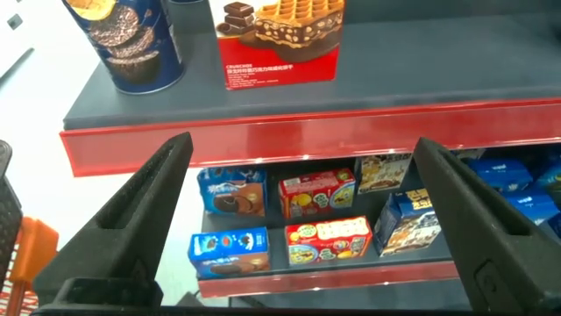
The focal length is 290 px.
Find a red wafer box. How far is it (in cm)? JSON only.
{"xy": [336, 240], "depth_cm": 50.7}
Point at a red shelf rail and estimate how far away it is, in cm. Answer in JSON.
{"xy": [108, 150], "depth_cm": 24.2}
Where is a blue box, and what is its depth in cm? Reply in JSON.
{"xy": [229, 254], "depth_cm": 48.7}
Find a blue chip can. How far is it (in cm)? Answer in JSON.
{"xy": [127, 27], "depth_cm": 21.7}
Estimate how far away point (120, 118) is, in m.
0.238
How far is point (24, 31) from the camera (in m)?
2.199
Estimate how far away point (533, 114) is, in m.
0.241
